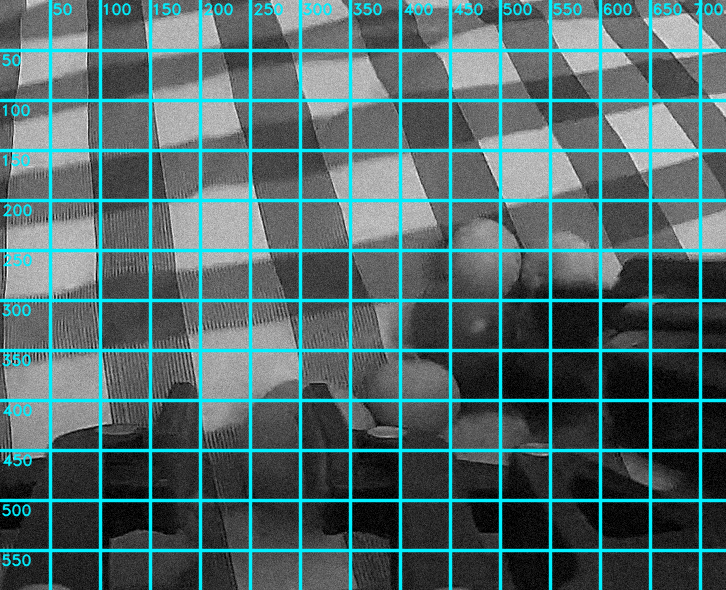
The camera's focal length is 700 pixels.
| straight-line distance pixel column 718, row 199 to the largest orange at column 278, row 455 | 20.9 centimeters |
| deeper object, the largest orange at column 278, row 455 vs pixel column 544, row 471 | the largest orange at column 278, row 455 |
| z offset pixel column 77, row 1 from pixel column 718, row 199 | 5.2 centimeters |
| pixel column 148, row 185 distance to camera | 25.4 centimeters |
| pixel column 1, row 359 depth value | 20.9 centimeters |
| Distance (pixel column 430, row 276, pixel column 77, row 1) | 23.5 centimeters |
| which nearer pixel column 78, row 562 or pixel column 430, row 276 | pixel column 78, row 562 |
